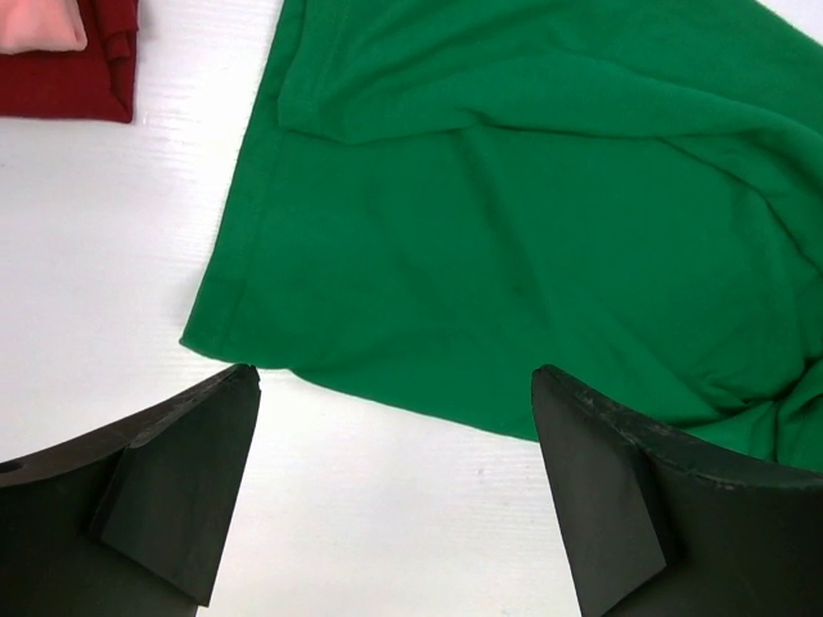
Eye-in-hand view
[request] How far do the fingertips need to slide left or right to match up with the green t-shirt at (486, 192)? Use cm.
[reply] 4.5 cm to the right, roughly.
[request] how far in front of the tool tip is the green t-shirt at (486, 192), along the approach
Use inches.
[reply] About 5.6 in.
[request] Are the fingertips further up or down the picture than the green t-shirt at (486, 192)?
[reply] In the picture, the fingertips appear further down.
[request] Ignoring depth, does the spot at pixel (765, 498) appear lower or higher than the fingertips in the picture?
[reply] The spot at pixel (765, 498) is lower in the picture.
